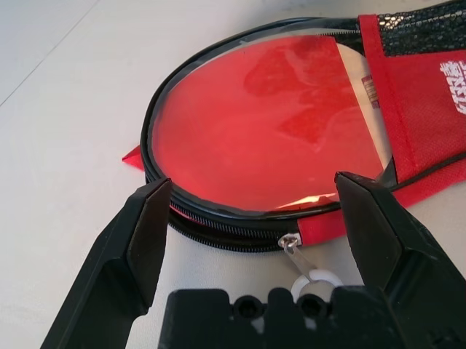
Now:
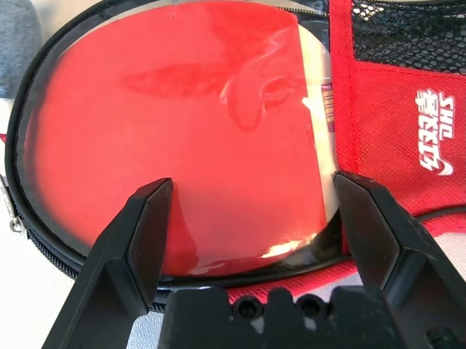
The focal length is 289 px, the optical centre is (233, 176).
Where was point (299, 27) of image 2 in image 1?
[338, 45]
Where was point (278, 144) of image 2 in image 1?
[336, 126]
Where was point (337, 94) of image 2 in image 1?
[376, 81]
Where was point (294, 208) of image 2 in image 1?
[358, 169]
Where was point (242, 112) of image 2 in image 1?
[304, 109]
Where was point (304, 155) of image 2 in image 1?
[359, 130]
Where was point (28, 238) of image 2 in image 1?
hidden
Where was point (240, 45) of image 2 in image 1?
[294, 65]
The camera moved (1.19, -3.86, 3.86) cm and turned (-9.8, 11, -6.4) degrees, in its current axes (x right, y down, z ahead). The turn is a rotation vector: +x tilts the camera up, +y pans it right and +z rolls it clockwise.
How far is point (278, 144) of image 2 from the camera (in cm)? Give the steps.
Match in image 1: (336, 126)
Lens distortion: small
Without the rotation = (336, 126) rotated by (9.8, -11, 6.4) degrees = (287, 86)
Parallax in y = 86 − 144 = -58 px
Pixels from centre = 86 − 176 = -90 px
Depth = (focal length × move down − pixels from centre × move ahead) ÷ parallax = (289 × (-3.86) − (-90) × 3.86) ÷ (-58) = (-1115.54 − (-347.4)) ÷ (-58) = -768.14 ÷ (-58) = 13.2 cm
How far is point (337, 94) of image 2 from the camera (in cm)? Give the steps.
Match in image 1: (376, 81)
Lens distortion: small
Without the rotation = (376, 81) rotated by (9.8, -11, 6.4) degrees = (331, 46)
Parallax in y = 46 − 94 = -48 px
Pixels from centre = 46 − 176 = -130 px
Depth = (focal length × move down − pixels from centre × move ahead) ÷ parallax = (289 × (-3.86) − (-130) × 3.86) ÷ (-48) = (-1115.54 − (-501.8)) ÷ (-48) = -613.74 ÷ (-48) = 12.8 cm
